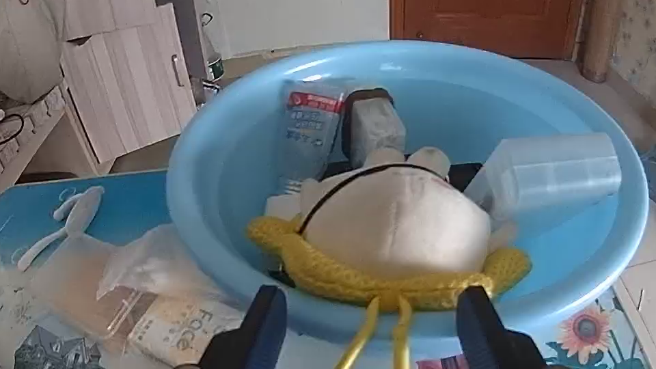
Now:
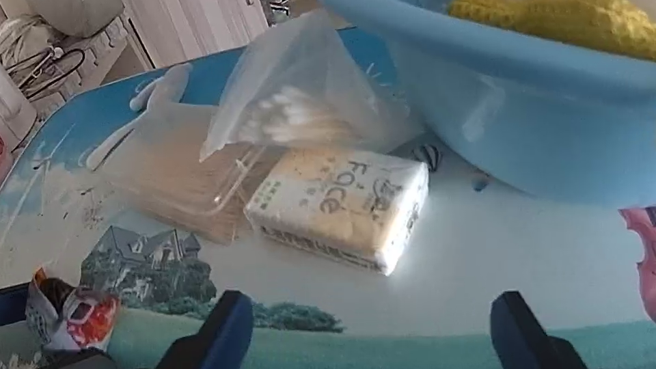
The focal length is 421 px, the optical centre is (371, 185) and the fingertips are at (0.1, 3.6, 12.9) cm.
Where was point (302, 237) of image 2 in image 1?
[166, 362]
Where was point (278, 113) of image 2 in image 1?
[147, 276]
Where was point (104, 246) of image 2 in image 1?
[31, 341]
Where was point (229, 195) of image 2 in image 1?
[120, 321]
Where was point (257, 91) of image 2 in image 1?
[134, 259]
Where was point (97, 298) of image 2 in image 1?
out of view
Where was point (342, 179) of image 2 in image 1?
[193, 324]
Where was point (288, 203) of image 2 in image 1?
[156, 338]
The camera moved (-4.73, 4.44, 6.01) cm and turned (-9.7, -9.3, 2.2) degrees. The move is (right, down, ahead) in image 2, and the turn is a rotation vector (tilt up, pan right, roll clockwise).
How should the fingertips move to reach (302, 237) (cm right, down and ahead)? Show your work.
In image 1: (166, 362)
Lens distortion: too large to triangulate
Estimated depth ≈ 16.3 cm
Right of the camera = (x - centre x) * depth / focal length = (302 - 371) * 16.3 / 421 = -2.7 cm
Down from the camera = (y - centre y) * depth / focal length = (237 - 185) * 16.3 / 421 = 2.0 cm
Offset = (right, down, depth) - fingertips = (-2.7, 2.0, 16.3) - (0.1, 3.6, 12.9) = (-2.8, -1.6, 3.4) cm
Would closing now pinch that exact spot? no
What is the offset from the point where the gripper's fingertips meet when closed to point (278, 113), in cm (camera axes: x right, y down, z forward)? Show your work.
In image 1: (147, 276)
Lens distortion: too large to triangulate
Estimated depth ≈ 15.2 cm
Right of the camera ≈ -3.5 cm
Down from the camera ≈ -2.7 cm
Offset = (right, down, depth) - fingertips = (-3.5, -2.7, 15.2) - (0.1, 3.6, 12.9) = (-3.6, -6.3, 2.3) cm
Would closing now pinch that exact spot? no
